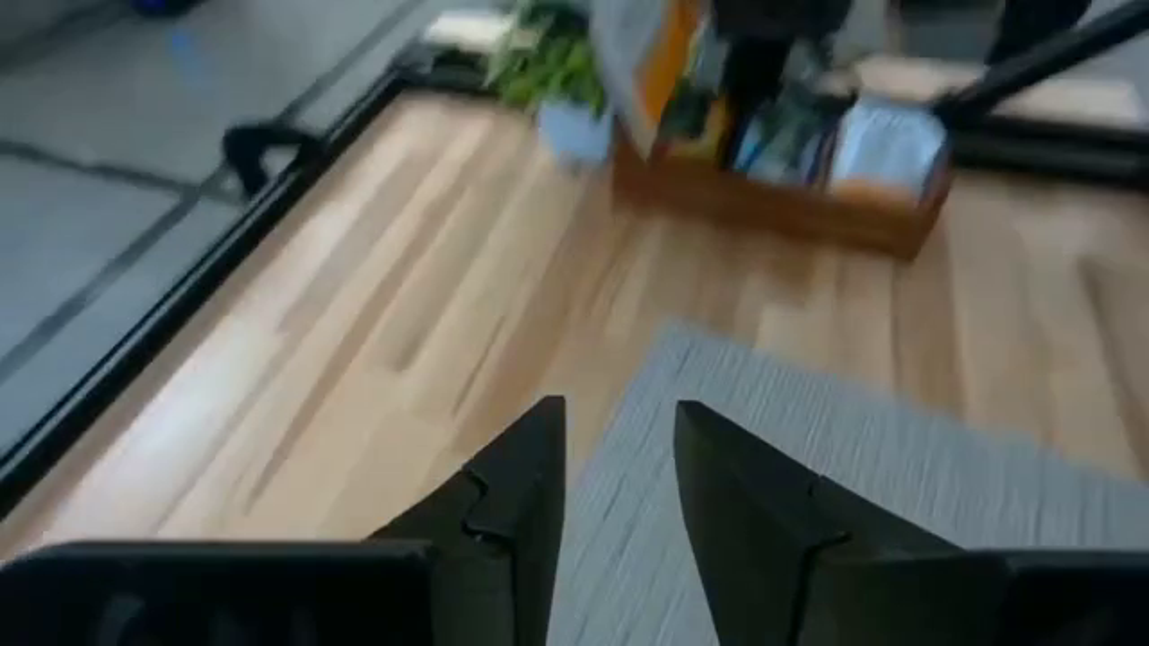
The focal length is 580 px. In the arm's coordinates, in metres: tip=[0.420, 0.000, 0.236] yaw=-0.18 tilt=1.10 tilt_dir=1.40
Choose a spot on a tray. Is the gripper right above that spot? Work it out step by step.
Tray: pixel (789, 196)
Spot straight below the gripper: below the image
Offset right in the image ≈ 0.145 m
Offset up in the image ≈ 0.310 m
Image right, in the arm's axes = (cos(yaw), sin(yaw)) = (cos(-0.18), sin(-0.18)) = (0.984, -0.179)
Image up, in the arm's axes = (-sin(yaw), cos(yaw)) = (0.179, 0.984)
Move = offset right · image right + offset up · image up = 0.145 · (0.984, -0.179) + 0.310 · (0.179, 0.984) = (0.198, 0.279) m
Goal = tip + move = (0.420, 0.000) + (0.198, 0.279) = (0.618, 0.279) m
Distance to move = √(0.198² + 0.279²) = 0.342 m
Lined up (within 0.02 m)? 0.342 ≥ 0.02, so no
